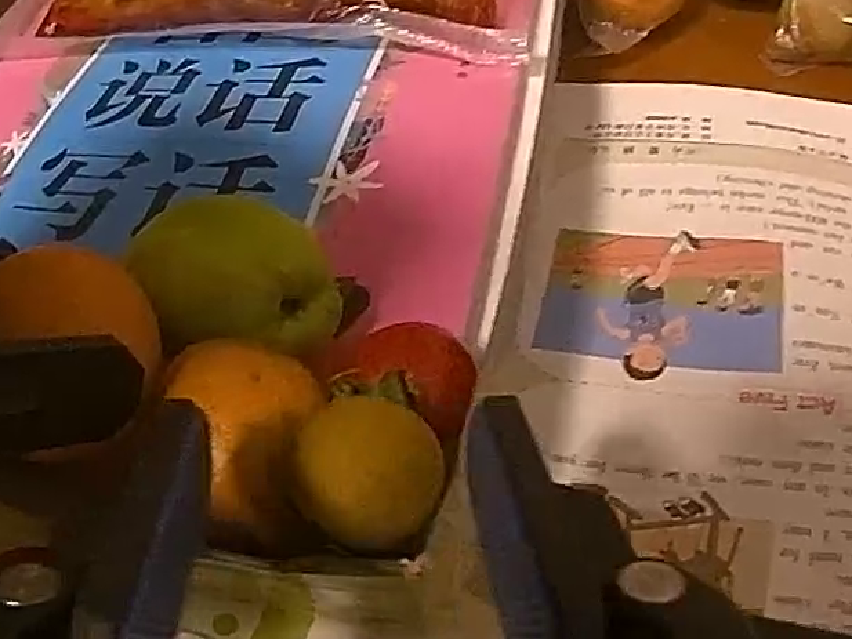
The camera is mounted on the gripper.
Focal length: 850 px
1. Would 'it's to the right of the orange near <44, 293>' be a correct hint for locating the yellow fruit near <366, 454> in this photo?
Yes
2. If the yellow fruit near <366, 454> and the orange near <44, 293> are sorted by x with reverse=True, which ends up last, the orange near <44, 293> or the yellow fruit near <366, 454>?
The orange
